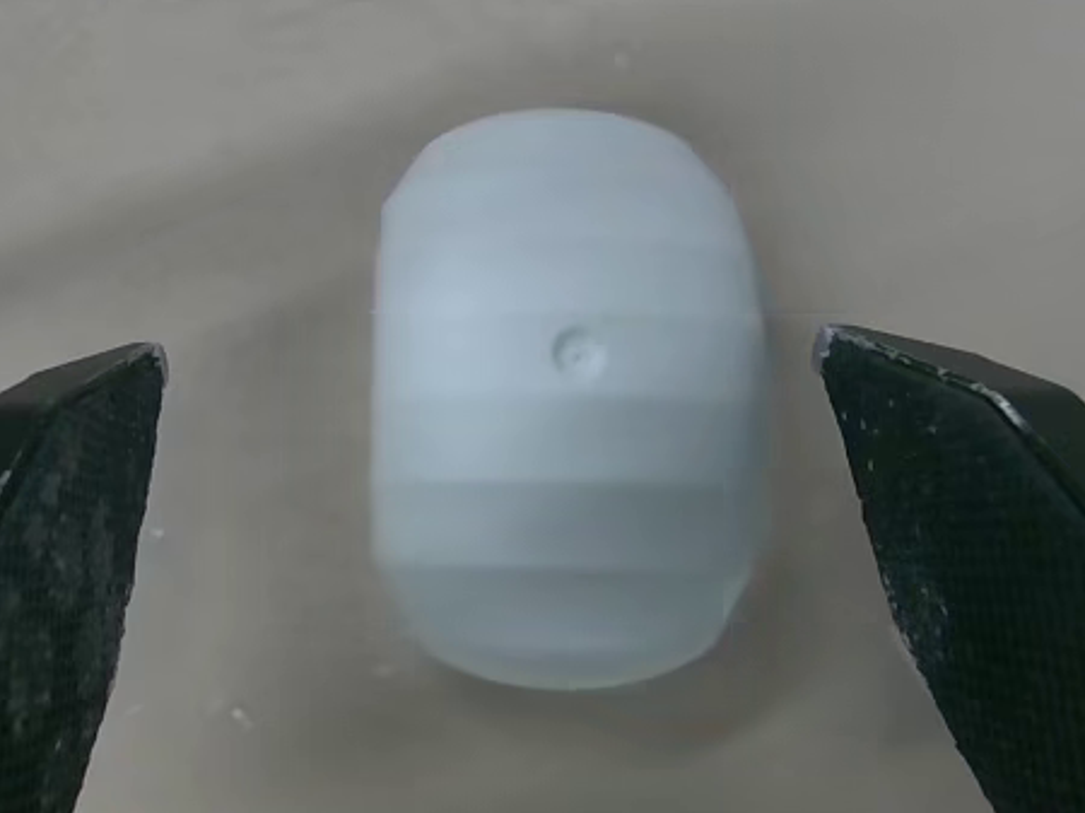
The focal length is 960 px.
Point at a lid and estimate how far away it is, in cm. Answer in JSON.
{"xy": [575, 392], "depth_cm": 8.6}
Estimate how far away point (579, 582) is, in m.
0.085
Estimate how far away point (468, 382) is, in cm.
8.8
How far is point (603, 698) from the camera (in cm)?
9.5
